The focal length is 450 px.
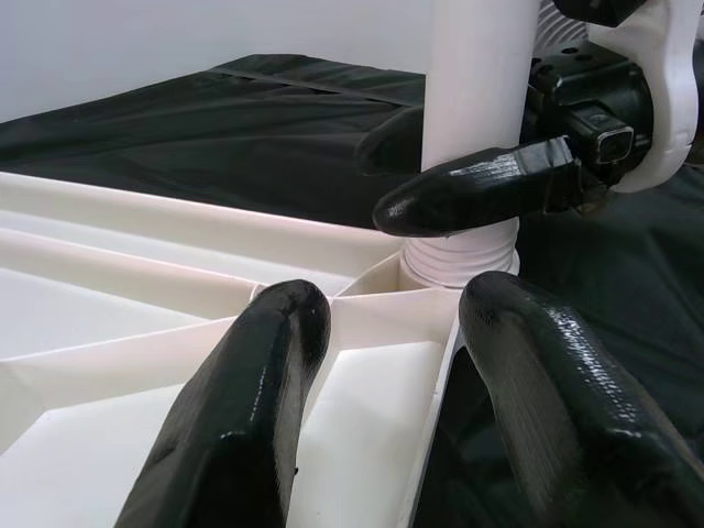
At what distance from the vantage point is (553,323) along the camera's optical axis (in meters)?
0.069

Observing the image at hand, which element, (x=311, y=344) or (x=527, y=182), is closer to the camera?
(x=311, y=344)

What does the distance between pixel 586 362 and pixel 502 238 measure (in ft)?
0.372

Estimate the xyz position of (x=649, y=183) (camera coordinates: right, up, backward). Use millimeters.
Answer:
(112, 31, -169)

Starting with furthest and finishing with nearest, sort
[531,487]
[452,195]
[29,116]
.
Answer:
[29,116] → [452,195] → [531,487]

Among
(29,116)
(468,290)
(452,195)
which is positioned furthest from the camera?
(29,116)

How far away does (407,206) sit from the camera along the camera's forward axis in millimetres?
151

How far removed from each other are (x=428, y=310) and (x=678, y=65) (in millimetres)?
119

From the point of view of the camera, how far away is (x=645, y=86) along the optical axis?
15.0cm

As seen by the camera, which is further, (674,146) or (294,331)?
(674,146)

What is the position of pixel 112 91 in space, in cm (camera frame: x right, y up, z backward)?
(-25.5, 18.1, -46.7)

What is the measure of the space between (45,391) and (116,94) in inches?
15.86

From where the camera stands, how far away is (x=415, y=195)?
14.8cm

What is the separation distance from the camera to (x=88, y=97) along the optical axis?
1.477 ft

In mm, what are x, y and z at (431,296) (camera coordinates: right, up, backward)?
(31, -13, -179)

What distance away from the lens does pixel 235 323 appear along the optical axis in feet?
0.247

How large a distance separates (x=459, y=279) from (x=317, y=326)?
0.100 m

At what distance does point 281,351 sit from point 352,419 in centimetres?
9.4

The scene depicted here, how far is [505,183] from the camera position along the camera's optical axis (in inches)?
5.71

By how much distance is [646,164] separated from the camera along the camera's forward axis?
163 mm

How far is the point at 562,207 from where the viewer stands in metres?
0.158

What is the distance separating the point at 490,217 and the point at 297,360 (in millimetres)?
97
